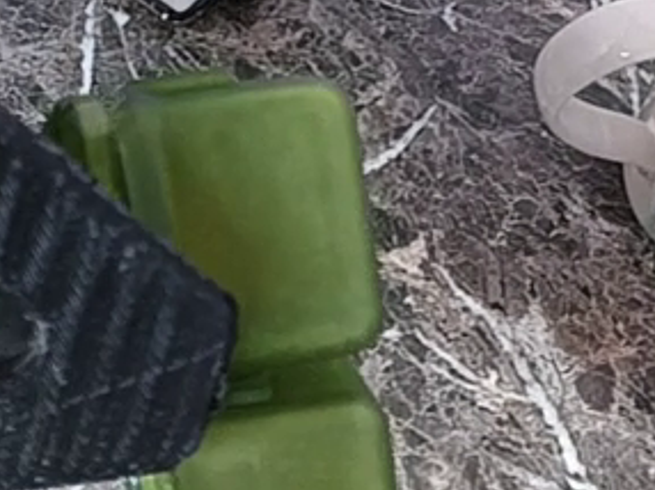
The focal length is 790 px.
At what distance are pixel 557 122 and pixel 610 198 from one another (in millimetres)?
98

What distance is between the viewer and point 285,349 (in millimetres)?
69

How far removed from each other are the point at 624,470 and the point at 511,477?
0.042 meters

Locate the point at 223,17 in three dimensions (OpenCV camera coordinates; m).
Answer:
(-0.044, -0.096, 0.321)

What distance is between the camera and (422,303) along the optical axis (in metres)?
0.285

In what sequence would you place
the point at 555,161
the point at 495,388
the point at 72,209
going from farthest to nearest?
1. the point at 555,161
2. the point at 495,388
3. the point at 72,209

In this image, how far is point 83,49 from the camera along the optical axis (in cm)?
32.1

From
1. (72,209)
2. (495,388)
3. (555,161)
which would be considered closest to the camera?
(72,209)

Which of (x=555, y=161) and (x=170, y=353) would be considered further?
(x=555, y=161)

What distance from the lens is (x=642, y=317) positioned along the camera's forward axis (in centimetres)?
27.9

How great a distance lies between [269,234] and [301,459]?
21 mm

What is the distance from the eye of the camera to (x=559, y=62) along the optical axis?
0.191 m

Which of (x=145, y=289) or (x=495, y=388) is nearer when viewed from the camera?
(x=145, y=289)

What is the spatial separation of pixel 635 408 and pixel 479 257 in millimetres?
81

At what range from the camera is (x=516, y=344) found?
27.9 centimetres

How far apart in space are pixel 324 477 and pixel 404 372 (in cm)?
21.1

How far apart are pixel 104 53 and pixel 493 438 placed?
0.724 feet

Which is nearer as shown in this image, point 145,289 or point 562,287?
point 145,289

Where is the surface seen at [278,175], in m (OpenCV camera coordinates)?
(-0.004, -0.006, 0.069)

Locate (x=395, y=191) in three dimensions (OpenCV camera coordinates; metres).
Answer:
(0.026, -0.020, 0.297)

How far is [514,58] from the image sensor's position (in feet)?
1.014

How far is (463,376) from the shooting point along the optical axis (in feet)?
0.908

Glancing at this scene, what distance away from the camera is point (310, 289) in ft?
0.228
